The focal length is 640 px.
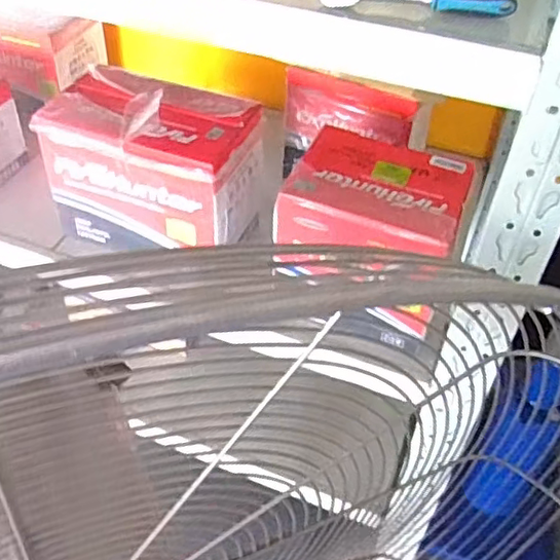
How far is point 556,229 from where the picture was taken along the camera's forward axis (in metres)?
0.68

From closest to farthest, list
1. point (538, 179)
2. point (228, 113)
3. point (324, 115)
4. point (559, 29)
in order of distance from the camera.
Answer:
point (559, 29) → point (538, 179) → point (228, 113) → point (324, 115)

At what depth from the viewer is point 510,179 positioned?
0.67 m

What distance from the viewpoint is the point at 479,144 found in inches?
49.35

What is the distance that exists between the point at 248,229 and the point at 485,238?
47.9 cm

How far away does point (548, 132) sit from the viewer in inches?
24.16

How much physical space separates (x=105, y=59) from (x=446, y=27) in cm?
95.7

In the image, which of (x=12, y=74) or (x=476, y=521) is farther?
(x=12, y=74)

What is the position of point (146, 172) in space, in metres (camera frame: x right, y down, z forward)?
(-0.199, -0.162, 0.948)

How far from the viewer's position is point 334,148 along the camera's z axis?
0.90 m

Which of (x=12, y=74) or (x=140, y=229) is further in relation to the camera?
(x=12, y=74)

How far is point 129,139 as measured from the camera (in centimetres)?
91.1

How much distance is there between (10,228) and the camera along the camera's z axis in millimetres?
1150

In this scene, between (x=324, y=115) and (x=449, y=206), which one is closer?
(x=449, y=206)

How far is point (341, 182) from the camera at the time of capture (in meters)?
0.87

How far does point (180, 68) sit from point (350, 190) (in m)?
0.73

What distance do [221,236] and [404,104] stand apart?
36.8 cm

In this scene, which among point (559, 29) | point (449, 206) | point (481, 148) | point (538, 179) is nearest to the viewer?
point (559, 29)

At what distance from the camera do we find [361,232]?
0.83 meters

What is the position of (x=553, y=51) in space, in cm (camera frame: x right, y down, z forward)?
(24.3, -20.4, 56.3)

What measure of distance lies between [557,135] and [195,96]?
56.9 centimetres

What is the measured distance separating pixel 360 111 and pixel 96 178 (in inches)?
17.59

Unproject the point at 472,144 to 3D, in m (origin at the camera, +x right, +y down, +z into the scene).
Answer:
(0.381, -0.271, 1.268)
